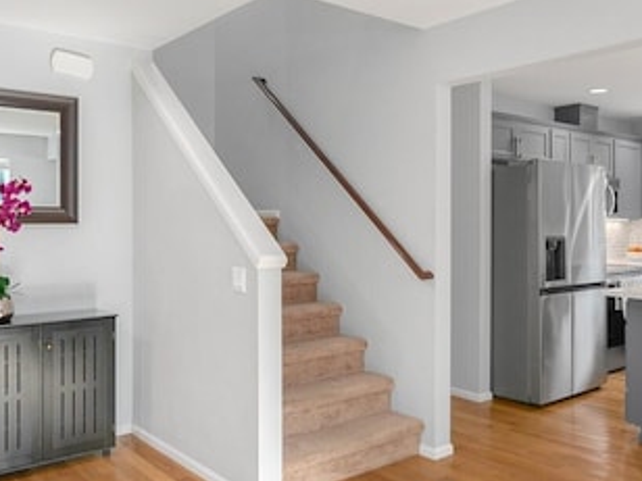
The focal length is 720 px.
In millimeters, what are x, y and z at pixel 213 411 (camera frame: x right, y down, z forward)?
(-522, 855, 3601)

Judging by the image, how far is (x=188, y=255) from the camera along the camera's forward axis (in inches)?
152

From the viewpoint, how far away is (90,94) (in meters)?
4.46

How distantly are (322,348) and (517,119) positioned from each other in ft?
9.53

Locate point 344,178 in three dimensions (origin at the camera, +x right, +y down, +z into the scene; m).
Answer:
(0.16, -0.38, 4.53)

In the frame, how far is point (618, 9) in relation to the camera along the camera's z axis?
116 inches

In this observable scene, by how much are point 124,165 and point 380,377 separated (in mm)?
2004

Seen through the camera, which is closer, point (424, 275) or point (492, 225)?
point (424, 275)

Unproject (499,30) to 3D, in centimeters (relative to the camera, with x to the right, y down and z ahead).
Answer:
(88, -103, 351)

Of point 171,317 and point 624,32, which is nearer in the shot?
point 624,32

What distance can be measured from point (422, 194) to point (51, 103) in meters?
2.13

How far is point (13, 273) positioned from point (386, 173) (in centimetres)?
214

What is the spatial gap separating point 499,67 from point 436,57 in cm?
46

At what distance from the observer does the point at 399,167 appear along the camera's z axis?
4.12 m

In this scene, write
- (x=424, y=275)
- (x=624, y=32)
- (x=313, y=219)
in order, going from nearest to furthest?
(x=624, y=32), (x=424, y=275), (x=313, y=219)

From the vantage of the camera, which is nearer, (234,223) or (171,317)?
(234,223)

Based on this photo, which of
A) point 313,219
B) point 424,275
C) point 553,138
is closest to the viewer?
point 424,275

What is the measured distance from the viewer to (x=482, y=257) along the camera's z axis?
526 centimetres

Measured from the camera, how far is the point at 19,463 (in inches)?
148

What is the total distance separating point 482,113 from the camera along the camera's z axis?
532cm

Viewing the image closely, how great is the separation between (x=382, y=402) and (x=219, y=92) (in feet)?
10.4

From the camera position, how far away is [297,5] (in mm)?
5075

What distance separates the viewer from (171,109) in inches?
163
